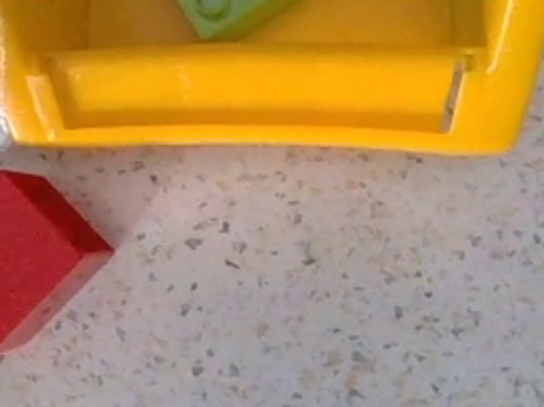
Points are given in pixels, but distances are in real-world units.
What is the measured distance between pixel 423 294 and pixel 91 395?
0.311 feet

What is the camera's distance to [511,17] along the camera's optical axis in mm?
166

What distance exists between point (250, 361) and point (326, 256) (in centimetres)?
3.5

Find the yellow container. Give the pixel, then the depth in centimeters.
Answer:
[261, 97], 19.0 centimeters

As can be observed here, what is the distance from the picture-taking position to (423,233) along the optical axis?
224 millimetres

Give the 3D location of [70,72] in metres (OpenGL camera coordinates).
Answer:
(-0.047, 0.030, -0.186)

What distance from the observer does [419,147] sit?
0.641 feet

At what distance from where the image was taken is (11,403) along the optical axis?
0.23 metres

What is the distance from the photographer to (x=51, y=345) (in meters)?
0.23

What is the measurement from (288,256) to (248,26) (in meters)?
0.06

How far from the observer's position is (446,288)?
22.4 cm

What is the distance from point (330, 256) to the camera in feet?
0.74

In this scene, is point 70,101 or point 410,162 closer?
point 70,101

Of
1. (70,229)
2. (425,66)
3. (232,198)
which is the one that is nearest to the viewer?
(425,66)

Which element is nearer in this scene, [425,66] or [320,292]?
[425,66]

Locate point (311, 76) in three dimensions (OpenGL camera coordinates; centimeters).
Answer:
(0.9, 2.8, -18.6)

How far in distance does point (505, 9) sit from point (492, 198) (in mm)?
69

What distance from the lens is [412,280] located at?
22.4cm
